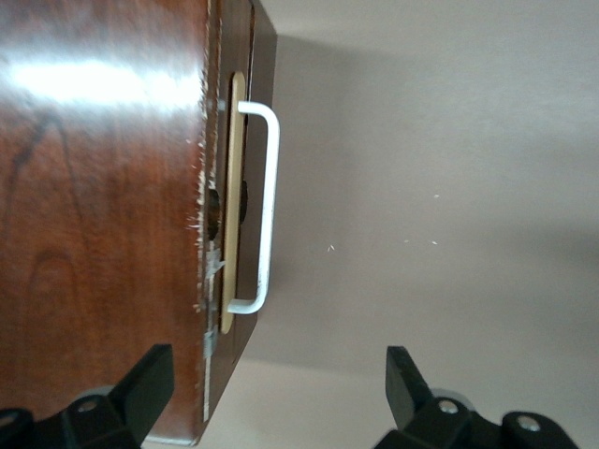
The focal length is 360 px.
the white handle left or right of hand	Left
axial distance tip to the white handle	13 cm
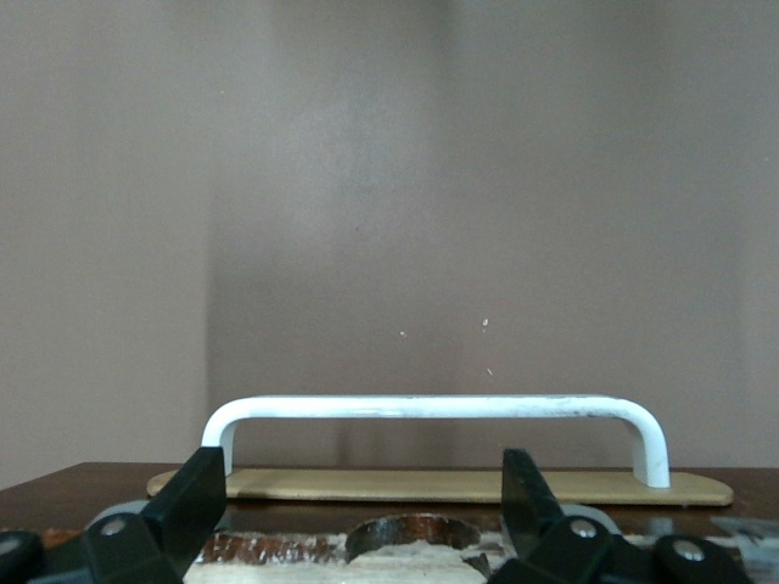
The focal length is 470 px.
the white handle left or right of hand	Right
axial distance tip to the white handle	2 cm
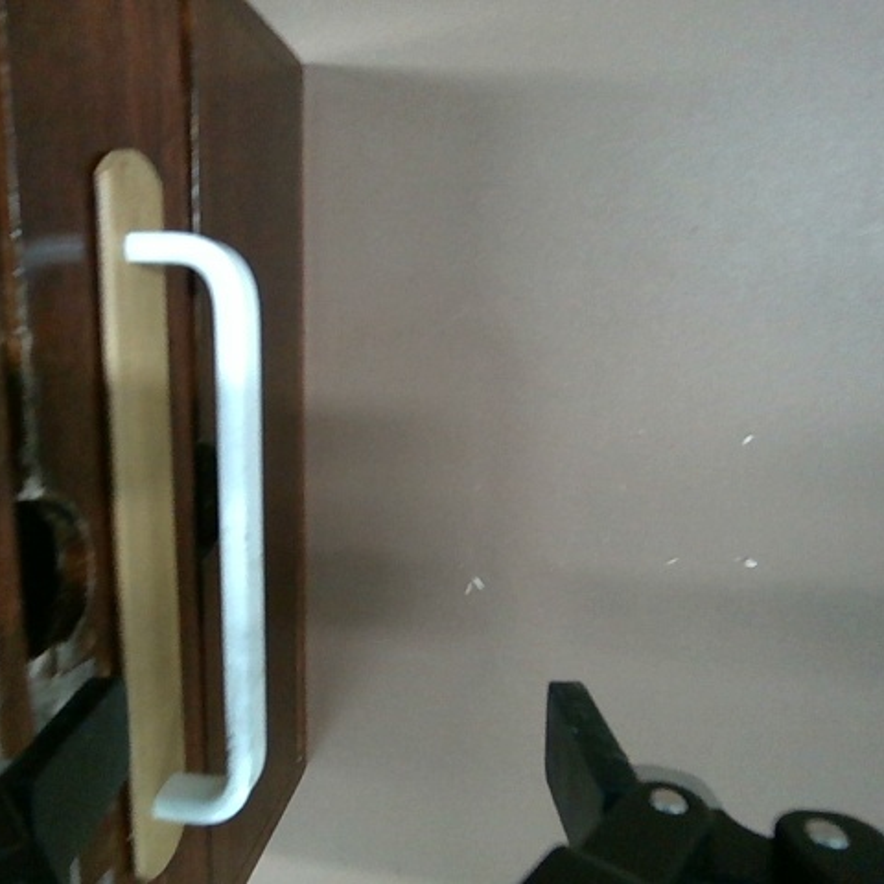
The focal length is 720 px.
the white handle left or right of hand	Left
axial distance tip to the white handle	4 cm
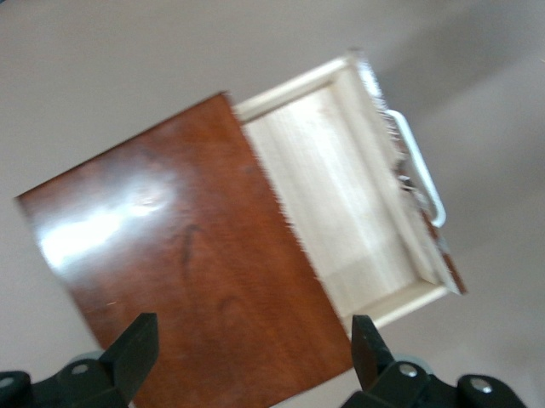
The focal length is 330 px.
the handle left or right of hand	Right
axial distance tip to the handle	27 cm
